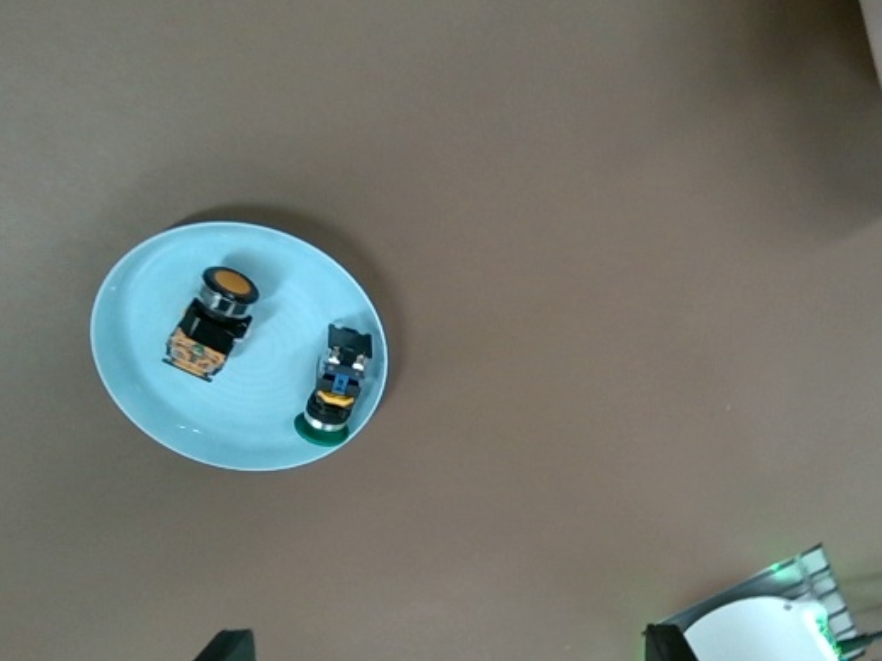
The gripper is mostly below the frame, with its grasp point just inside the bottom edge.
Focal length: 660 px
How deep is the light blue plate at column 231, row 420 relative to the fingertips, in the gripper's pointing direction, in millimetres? 314
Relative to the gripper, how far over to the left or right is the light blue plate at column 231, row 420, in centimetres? 18.2 to the left
